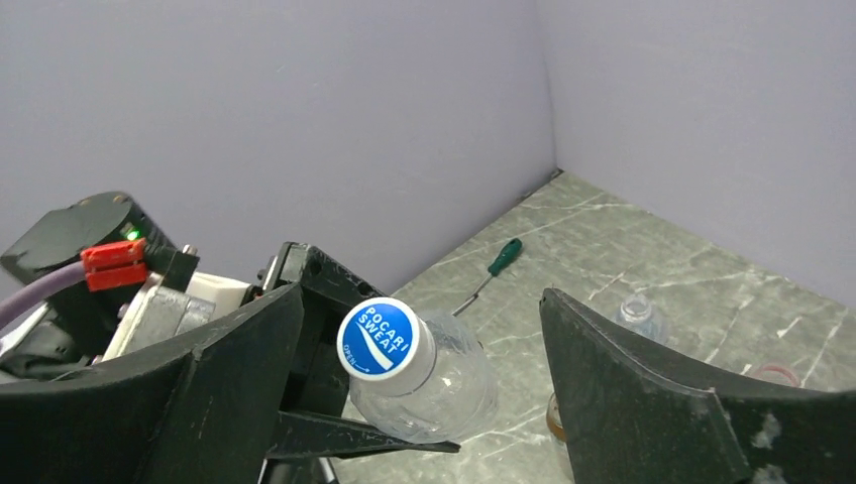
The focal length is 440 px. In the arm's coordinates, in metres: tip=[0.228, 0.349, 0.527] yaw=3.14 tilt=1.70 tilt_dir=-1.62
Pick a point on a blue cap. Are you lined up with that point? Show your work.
Blue cap: at (379, 332)
Going straight down, the gripper lands at: (463, 377)
Offset right in the image ≈ -0.017 m
Offset up in the image ≈ -0.008 m, ignoring height (the point only appears above the landing spot because of the viewpoint)
Image right, in the arm's axes = (cos(yaw), sin(yaw)) = (cos(3.14), sin(3.14)) = (-1.000, 0.002)
Image up, in the arm's axes = (-sin(yaw), cos(yaw)) = (-0.002, -1.000)
Move = offset right × image right + offset up × image up = -0.017 × (-1.000, 0.002) + (-0.008) × (-0.002, -1.000) = (0.017, 0.008) m
New position = tip + move = (0.228, 0.349) + (0.017, 0.008) = (0.245, 0.357) m
Distance to move = √(0.017² + 0.008²) = 0.019 m
Lined up (within 0.02 m)? 0.019 < 0.02, so yes
